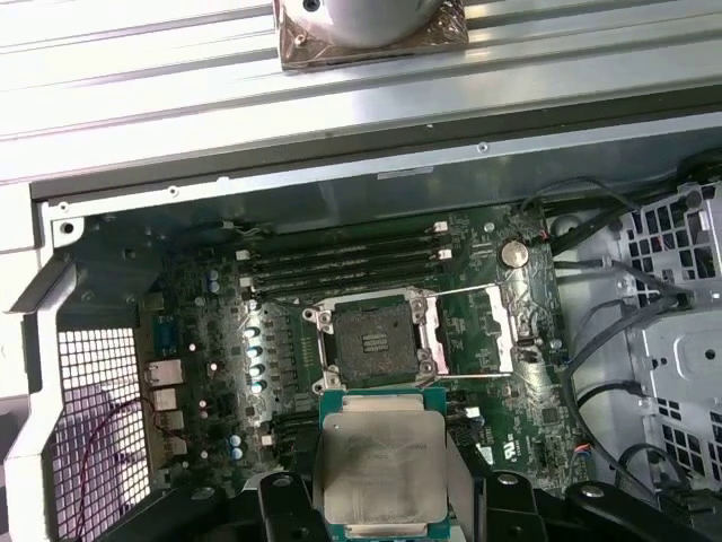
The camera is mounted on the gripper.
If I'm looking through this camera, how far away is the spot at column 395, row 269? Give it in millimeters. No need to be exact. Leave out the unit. 340
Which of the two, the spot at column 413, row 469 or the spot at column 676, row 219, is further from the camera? spot at column 676, row 219
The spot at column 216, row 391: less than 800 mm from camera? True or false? true
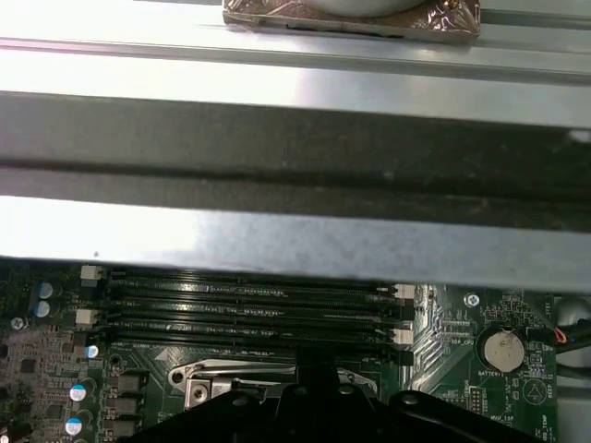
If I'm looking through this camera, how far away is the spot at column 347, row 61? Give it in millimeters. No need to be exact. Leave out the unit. 228
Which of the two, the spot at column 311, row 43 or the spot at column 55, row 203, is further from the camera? spot at column 311, row 43
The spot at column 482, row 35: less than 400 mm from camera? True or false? true
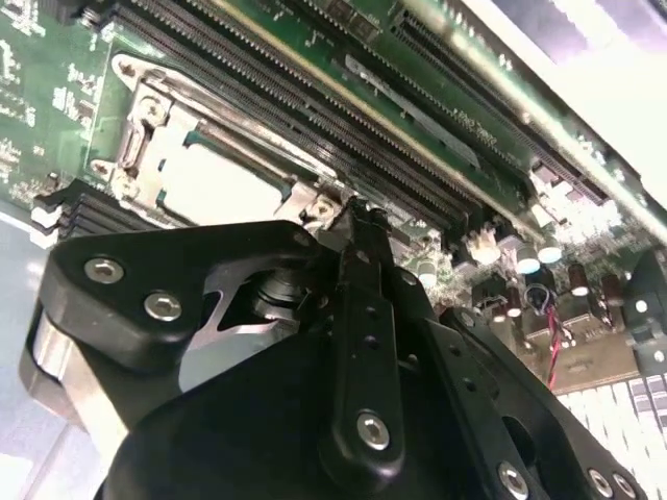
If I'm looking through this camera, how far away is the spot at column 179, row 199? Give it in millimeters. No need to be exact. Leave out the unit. 168
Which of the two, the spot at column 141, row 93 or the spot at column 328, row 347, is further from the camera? spot at column 141, row 93
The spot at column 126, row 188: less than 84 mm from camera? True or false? false
